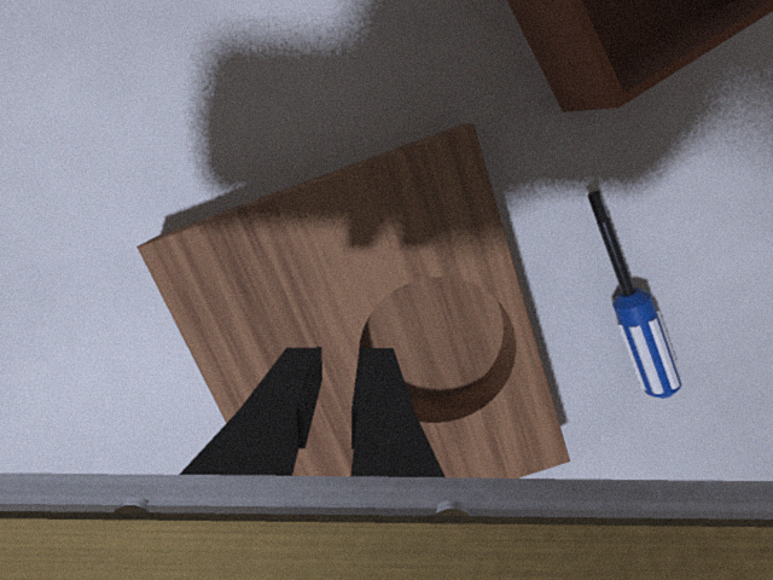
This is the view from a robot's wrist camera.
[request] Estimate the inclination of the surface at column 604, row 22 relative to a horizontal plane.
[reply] approximately 0 degrees
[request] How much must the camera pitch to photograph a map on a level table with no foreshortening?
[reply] approximately 17 degrees
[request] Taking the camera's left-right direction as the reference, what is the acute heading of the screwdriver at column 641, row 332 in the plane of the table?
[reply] approximately 64 degrees
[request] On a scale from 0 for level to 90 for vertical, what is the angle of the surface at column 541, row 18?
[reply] approximately 90 degrees
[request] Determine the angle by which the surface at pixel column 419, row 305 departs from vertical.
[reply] approximately 90 degrees
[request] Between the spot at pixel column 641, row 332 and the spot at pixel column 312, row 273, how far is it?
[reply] approximately 0.113 metres
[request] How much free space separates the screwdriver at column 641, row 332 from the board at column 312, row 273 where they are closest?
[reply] approximately 0.031 metres
